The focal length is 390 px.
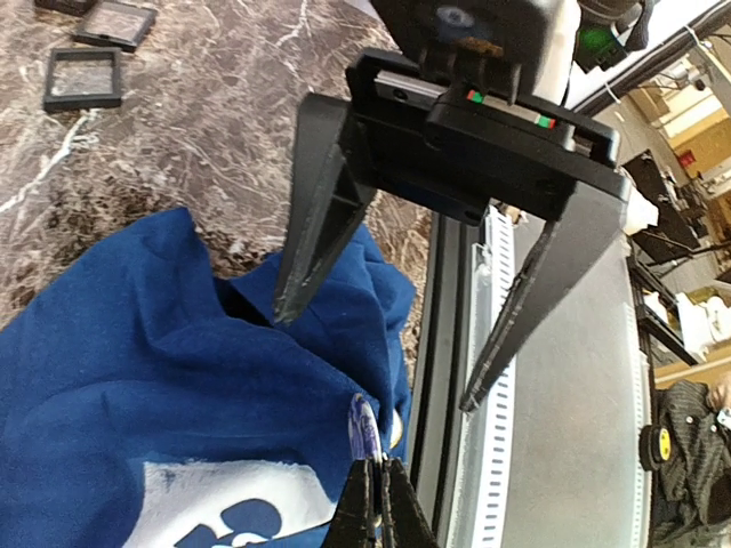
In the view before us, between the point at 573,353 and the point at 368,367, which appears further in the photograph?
the point at 573,353

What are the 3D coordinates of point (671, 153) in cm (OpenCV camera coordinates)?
(389.6, -148.1, 364.1)

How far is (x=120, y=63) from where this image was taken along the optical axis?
265mm

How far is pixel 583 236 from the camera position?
102 millimetres

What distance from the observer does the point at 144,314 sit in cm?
19.1

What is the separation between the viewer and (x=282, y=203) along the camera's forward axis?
31.1 centimetres

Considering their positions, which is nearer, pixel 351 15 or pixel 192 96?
pixel 192 96

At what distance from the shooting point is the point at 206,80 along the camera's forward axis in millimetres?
316

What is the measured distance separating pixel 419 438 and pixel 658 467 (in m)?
0.508

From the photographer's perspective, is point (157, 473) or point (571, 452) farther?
point (571, 452)

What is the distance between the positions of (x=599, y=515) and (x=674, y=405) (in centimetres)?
37.6

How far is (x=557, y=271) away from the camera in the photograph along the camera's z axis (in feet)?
0.343

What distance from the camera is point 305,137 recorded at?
0.417ft

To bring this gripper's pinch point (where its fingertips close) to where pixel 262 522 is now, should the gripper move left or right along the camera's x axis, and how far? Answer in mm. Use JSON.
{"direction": "left", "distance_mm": 52}

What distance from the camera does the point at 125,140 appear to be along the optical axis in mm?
257

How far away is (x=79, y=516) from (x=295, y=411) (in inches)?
5.30

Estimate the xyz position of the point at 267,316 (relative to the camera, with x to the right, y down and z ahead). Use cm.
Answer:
(-5.3, 2.6, 22.5)

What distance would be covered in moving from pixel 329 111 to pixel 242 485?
18.1 cm

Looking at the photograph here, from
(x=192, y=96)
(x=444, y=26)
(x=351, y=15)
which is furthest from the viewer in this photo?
(x=351, y=15)

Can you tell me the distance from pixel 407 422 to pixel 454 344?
0.096m

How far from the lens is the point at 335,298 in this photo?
23.1 cm

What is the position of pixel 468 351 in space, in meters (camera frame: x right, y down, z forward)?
(0.104, 0.073, 0.353)

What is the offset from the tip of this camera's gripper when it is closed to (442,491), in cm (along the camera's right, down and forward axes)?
(6.7, 12.6, 19.1)

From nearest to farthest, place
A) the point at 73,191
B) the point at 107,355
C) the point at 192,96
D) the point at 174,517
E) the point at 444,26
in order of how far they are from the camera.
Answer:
the point at 444,26
the point at 174,517
the point at 107,355
the point at 73,191
the point at 192,96

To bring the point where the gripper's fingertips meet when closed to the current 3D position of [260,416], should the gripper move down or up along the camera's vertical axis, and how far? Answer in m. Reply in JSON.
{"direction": "down", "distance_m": 0.020}

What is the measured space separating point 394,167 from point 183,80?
0.847 ft

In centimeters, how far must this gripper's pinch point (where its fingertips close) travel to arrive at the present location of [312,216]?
8.3
